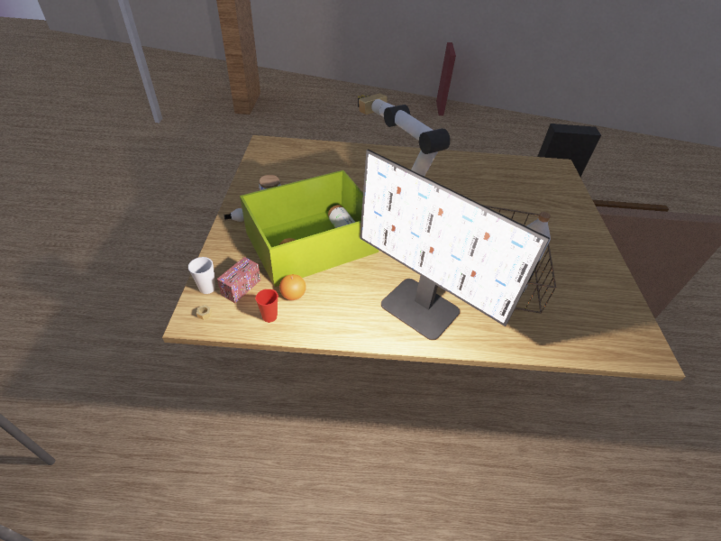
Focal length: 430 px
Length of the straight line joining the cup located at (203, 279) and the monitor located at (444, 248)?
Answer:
74 centimeters
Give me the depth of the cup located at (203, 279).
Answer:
134 centimeters
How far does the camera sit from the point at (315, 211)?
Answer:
170 centimeters
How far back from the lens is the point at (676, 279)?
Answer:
211 centimeters
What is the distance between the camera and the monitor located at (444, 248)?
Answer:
119 centimeters
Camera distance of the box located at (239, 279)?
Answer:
135 centimeters
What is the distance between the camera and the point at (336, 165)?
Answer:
197 centimeters
